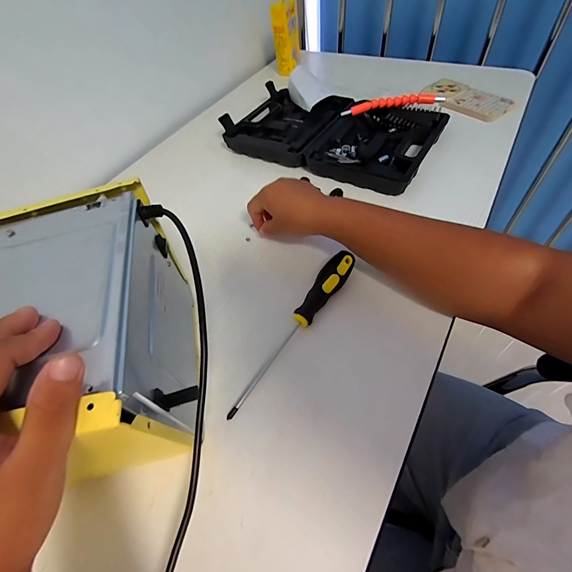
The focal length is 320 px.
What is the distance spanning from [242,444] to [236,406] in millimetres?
35

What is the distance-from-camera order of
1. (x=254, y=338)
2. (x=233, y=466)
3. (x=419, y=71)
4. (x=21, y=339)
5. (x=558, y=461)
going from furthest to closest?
(x=419, y=71), (x=254, y=338), (x=233, y=466), (x=558, y=461), (x=21, y=339)

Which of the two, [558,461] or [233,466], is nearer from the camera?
[558,461]

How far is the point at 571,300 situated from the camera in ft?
0.821

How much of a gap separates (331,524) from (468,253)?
0.265 meters

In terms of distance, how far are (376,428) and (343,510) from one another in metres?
0.072

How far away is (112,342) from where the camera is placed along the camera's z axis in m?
0.192

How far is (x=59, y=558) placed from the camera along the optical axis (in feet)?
0.837

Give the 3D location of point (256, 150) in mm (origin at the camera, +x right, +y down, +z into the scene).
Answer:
(-51, -233, 548)

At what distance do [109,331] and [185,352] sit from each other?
0.090 meters

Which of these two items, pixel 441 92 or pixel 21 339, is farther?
pixel 441 92

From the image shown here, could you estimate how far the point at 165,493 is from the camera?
0.921 ft

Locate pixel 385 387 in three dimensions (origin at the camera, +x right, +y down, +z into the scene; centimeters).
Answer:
(9.8, 10.0, 31.4)

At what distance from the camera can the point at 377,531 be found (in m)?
0.249

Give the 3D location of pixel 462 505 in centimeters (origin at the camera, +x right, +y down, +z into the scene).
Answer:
(19.5, 24.2, 35.1)

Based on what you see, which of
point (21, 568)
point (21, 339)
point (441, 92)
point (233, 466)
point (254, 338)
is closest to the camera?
point (21, 568)

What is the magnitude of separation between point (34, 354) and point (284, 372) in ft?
0.700

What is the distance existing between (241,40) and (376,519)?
1.396 m

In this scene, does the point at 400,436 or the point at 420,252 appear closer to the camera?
the point at 400,436

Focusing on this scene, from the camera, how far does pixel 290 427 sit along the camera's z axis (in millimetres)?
301

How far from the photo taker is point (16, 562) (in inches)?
5.40

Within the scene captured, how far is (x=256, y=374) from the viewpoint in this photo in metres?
0.329

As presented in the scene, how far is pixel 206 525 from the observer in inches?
10.13
